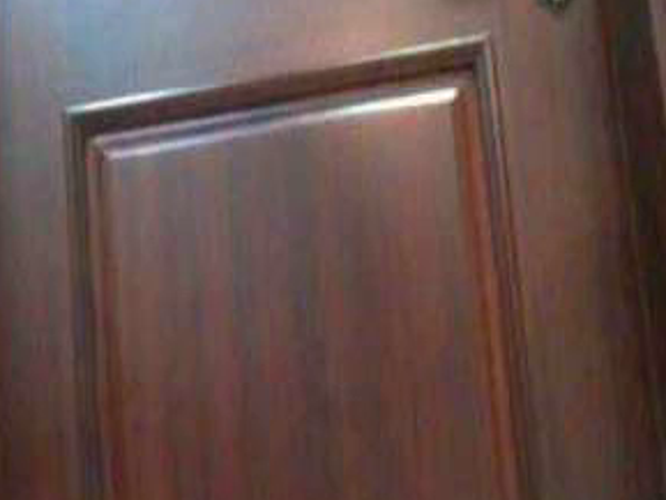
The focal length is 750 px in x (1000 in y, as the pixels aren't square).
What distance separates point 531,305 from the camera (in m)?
0.783

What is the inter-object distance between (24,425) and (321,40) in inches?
17.56

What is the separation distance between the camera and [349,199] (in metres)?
0.810

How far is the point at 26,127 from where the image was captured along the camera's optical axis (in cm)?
83.0

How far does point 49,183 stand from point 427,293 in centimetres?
42.0

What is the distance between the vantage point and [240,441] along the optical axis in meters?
0.768

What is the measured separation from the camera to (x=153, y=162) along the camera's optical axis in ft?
2.698

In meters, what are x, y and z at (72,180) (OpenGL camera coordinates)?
(-0.287, 0.056, -0.819)

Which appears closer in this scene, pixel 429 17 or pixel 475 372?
pixel 475 372

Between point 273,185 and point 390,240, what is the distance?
0.133 metres

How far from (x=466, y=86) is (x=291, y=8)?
20.0 cm

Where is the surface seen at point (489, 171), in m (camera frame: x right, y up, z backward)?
(0.161, 0.059, -0.810)

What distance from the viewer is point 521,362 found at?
2.535 feet

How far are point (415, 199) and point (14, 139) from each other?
0.444m

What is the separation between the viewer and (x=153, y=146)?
0.825 metres

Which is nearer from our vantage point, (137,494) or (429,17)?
(137,494)

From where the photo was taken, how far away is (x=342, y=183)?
0.813 metres

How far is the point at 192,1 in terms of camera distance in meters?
0.853

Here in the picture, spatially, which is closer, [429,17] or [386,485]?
[386,485]

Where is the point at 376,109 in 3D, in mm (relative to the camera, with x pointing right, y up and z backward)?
(45, 110, -827)

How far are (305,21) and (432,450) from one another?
0.372m
